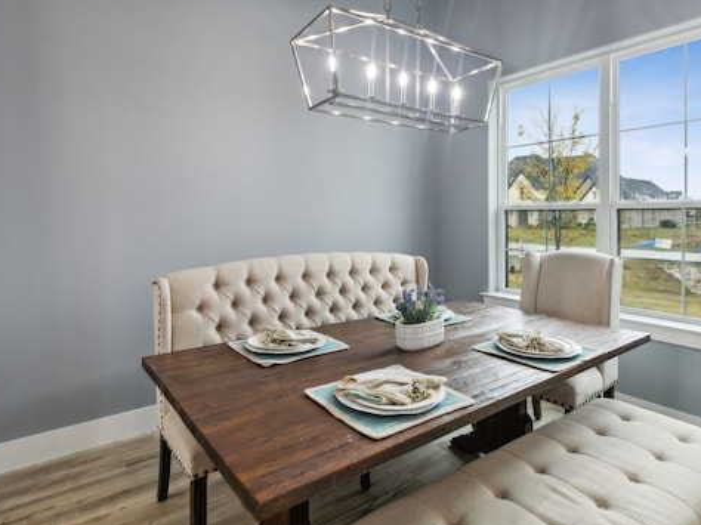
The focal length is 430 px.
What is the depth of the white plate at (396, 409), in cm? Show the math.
Endpoints: (336, 400), (445, 395)
True span ~ 27.5 cm
Apparent span = sqrt((445 - 336)**2 + (400 - 395)**2) = 109 px
Distance from the camera = focal length * true span / apparent span = 430 * 27.5 / 109 = 108.5 cm
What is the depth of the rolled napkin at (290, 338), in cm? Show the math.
Endpoints: (262, 336), (318, 339)
True span ~ 21.1 cm
Apparent span = sqrt((318 - 262)**2 + (339 - 336)**2) = 56 px
Distance from the camera = focal length * true span / apparent span = 430 * 21.1 / 56 = 162.0 cm
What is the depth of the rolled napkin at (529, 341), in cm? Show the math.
Endpoints: (496, 337), (571, 347)
True span ~ 27.0 cm
Apparent span = sqrt((571 - 496)**2 + (347 - 337)**2) = 76 px
Distance from the camera = focal length * true span / apparent span = 430 * 27.0 / 76 = 152.8 cm
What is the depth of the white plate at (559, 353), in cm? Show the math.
Endpoints: (496, 348), (583, 348)
True span ~ 30.2 cm
Apparent span = 583 - 496 = 87 px
Distance from the camera = focal length * true span / apparent span = 430 * 30.2 / 87 = 149.3 cm
